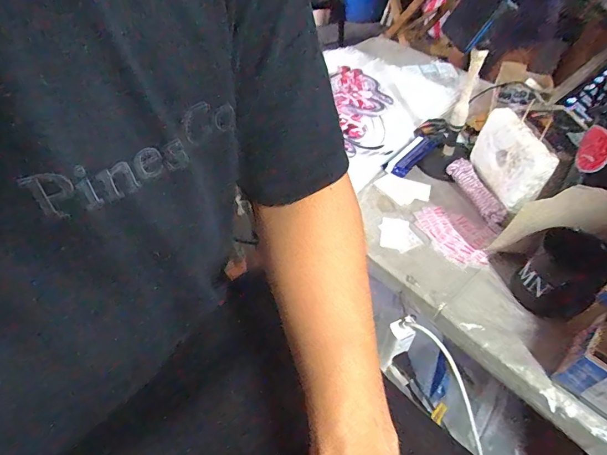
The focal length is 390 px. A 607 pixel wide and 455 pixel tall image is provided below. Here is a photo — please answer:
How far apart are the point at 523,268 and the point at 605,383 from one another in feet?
0.529

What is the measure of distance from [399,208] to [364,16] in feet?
5.728

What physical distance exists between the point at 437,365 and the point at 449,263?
0.177m

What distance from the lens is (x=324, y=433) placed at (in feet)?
0.802

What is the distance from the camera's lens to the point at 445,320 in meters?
0.538

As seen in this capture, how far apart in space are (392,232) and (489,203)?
16.9 centimetres

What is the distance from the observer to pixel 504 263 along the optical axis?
56.3 cm

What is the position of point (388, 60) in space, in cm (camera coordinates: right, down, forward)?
(21.5, -42.3, 99.6)

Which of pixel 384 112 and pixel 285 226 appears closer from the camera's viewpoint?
pixel 285 226

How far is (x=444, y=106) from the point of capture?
2.823 ft

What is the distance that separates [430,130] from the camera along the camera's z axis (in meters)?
0.806

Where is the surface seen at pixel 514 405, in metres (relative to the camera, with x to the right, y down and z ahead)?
(0.323, 0.272, 0.601)

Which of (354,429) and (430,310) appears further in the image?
(430,310)

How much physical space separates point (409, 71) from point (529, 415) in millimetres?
775

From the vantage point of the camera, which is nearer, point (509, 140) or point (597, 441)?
point (597, 441)

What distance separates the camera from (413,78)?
0.958 meters

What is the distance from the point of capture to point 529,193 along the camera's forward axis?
0.606 metres

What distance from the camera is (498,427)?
0.629 metres

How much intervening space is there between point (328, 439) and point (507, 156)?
534 millimetres

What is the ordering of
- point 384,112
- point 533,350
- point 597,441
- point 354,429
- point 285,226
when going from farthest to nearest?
1. point 384,112
2. point 533,350
3. point 597,441
4. point 285,226
5. point 354,429

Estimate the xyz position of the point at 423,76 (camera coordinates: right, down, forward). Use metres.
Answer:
(0.292, -0.368, 0.959)

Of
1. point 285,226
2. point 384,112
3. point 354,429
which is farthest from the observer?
point 384,112

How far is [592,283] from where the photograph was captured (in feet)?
1.492
